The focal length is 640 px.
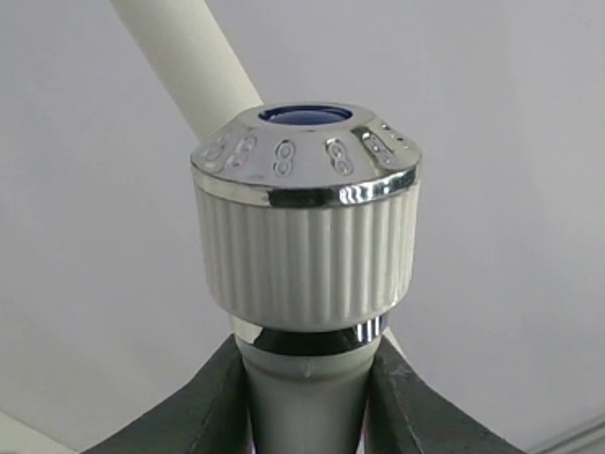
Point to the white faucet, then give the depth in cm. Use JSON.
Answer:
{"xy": [306, 236], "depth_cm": 8.8}

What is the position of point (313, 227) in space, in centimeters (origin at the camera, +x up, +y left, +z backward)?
(0.0, -0.1, -8.8)

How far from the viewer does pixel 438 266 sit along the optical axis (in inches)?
25.44

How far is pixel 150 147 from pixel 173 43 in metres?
0.28

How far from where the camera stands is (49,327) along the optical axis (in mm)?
564

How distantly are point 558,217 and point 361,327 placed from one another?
0.60 m

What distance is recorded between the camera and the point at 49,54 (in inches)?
16.28

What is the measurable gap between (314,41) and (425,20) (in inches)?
3.23

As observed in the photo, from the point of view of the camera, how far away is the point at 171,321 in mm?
600

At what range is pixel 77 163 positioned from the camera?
0.47 metres

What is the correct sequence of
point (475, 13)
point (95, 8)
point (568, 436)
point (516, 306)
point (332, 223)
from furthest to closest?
point (568, 436), point (516, 306), point (475, 13), point (95, 8), point (332, 223)

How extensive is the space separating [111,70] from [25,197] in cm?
12.0

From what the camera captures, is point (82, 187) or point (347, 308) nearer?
point (347, 308)

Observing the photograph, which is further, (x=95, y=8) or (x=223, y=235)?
(x=95, y=8)

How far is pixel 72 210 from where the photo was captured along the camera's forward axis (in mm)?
492

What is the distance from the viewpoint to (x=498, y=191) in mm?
597

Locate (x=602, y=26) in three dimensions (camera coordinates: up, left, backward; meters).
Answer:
(0.157, -0.236, -0.506)

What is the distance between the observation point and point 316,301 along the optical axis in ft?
0.31
